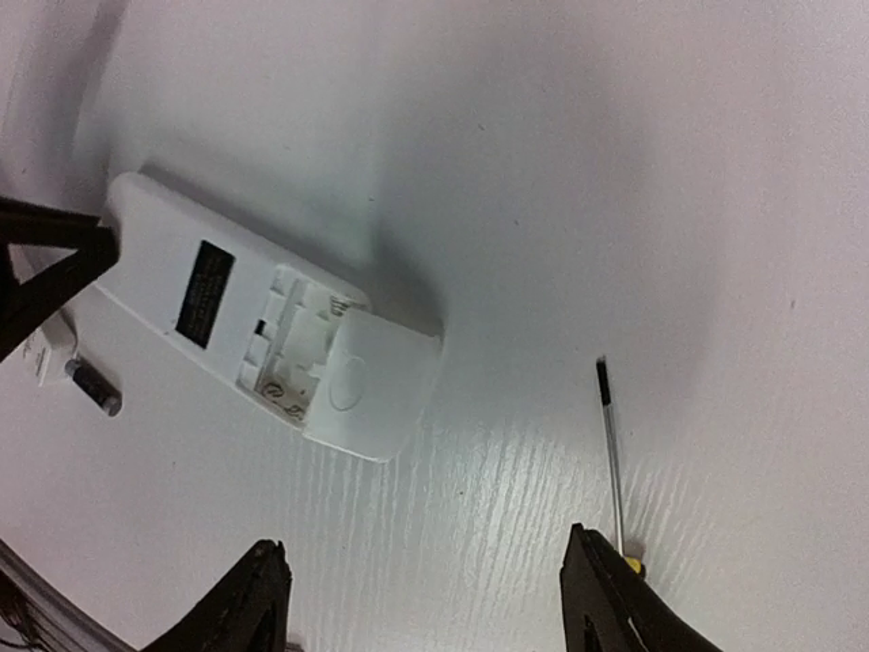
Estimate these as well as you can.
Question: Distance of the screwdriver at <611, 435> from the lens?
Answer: 5.8 inches

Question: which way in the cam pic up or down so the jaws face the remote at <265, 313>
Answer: up

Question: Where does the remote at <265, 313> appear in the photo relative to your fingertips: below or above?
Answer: above

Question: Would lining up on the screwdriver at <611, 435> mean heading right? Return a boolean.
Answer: true

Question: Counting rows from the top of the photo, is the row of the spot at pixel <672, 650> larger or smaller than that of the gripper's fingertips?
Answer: larger

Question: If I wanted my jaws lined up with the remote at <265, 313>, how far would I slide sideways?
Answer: left by 2.0 inches

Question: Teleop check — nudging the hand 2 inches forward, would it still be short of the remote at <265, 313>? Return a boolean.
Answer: true

